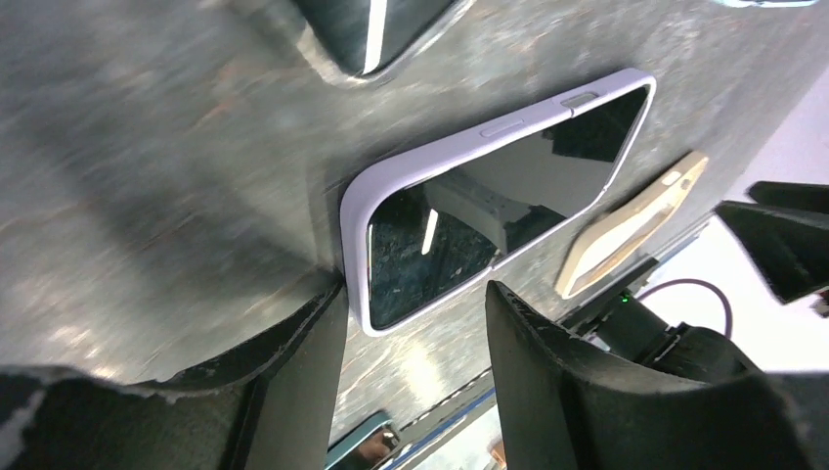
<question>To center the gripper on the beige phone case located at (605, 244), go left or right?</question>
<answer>right</answer>
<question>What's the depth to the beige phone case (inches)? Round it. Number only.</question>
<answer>12</answer>
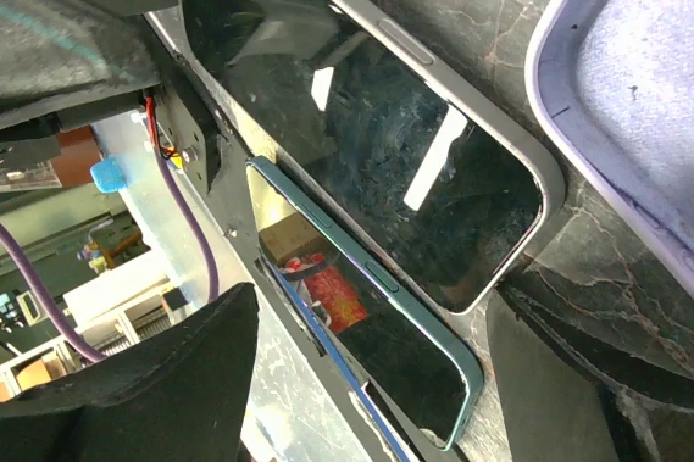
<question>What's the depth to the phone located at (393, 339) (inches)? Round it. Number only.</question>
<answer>8</answer>
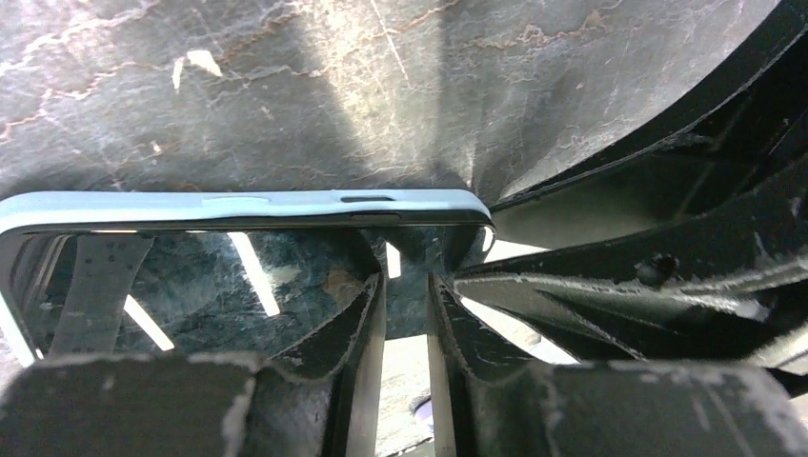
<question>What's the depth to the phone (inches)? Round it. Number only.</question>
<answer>5</answer>
